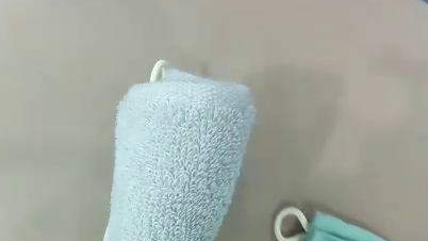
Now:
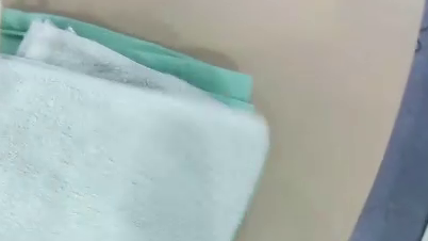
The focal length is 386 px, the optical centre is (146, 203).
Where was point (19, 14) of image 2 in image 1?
[340, 222]
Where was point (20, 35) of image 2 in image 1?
out of view
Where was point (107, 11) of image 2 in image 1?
[395, 230]
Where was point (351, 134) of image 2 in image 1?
out of view
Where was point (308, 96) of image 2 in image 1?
out of view
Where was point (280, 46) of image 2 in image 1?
out of view
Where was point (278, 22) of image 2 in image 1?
out of view
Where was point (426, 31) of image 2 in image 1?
out of view
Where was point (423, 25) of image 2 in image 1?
out of view
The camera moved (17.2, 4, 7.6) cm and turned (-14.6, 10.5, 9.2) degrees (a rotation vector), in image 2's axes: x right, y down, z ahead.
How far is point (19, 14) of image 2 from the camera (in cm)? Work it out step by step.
Same point in image 1: (340, 222)
Lens distortion: too large to triangulate
Estimated depth ≈ 21.1 cm
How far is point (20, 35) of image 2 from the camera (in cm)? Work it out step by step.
Same point in image 1: out of view, so can't triangulate
Estimated depth ≈ 21.2 cm
